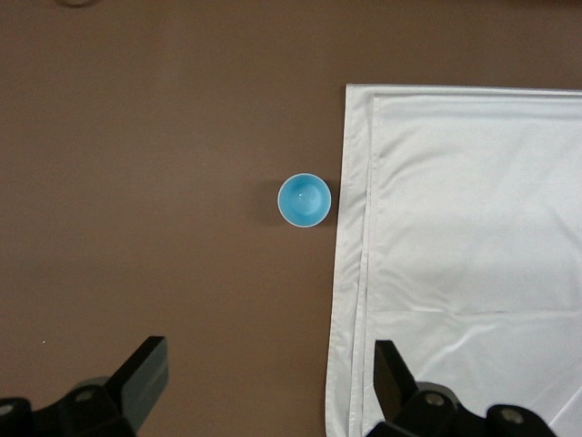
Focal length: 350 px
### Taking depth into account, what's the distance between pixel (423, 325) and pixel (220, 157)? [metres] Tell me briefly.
Measured in 3D, the distance from pixel (423, 325) to pixel (220, 157) is 0.442 m.

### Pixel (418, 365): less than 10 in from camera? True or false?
false

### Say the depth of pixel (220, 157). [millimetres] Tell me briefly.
Relative to the camera, pixel (220, 157) sits at a depth of 591 mm.

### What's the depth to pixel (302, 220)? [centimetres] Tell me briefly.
Pixel (302, 220) has a depth from the camera of 54.6 cm.

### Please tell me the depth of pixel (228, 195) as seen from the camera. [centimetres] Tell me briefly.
From the viewpoint of this photo, pixel (228, 195) is 59.5 cm away.

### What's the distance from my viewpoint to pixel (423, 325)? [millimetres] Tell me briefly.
The depth of pixel (423, 325) is 591 mm.

